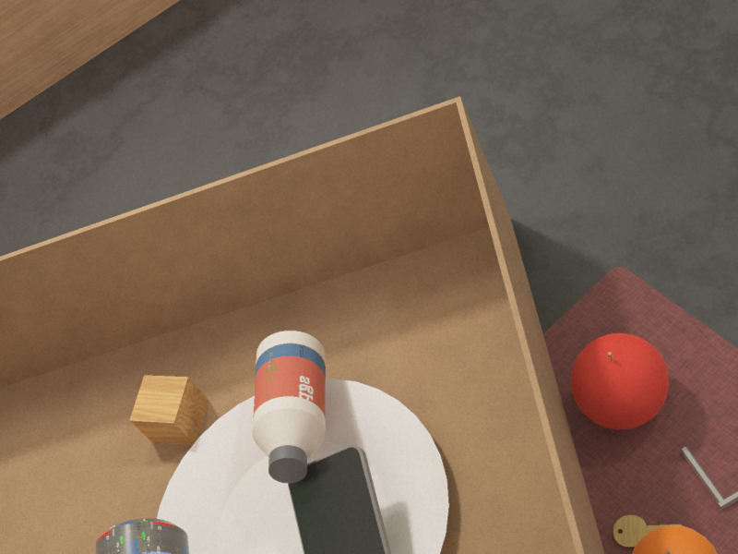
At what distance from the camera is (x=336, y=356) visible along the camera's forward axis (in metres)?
1.15

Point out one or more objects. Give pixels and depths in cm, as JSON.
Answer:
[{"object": "key", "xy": [632, 530], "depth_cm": 97.6}, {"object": "bottle", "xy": [290, 403], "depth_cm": 103.0}]

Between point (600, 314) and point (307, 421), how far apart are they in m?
0.26

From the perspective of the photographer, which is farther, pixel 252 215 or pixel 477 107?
pixel 477 107

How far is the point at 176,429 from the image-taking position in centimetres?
112.2

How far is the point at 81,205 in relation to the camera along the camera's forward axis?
1.35 meters

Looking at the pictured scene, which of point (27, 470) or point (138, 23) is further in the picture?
point (138, 23)

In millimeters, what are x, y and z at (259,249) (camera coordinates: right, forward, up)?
(-95, 1144, 24)

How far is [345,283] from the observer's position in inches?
46.71

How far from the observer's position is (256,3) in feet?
4.71

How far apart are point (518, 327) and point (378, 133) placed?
0.750 feet

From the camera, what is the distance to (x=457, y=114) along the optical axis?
1.04m

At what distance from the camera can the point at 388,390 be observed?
1111 millimetres

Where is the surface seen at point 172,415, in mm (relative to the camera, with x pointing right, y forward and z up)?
(-166, 1114, -118)

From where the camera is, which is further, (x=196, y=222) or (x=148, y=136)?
(x=148, y=136)

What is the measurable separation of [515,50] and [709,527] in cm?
52.2

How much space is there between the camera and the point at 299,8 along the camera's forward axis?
1.41 m

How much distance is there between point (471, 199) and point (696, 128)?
21.1 centimetres
